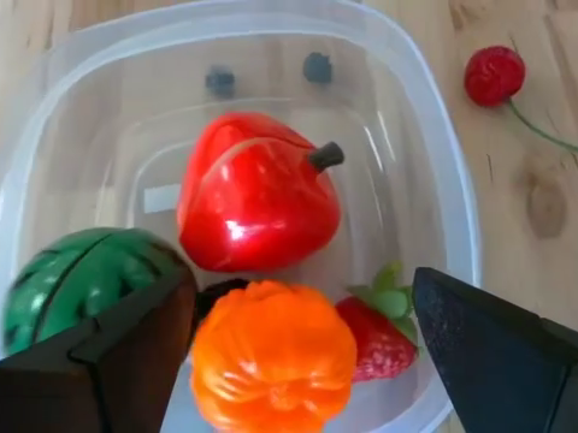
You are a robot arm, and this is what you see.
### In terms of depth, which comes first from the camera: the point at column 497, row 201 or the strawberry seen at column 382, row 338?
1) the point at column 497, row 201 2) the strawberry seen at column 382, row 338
2

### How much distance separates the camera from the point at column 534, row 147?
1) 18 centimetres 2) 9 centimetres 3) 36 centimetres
1

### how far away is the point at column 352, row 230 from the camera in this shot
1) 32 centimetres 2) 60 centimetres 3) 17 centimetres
3

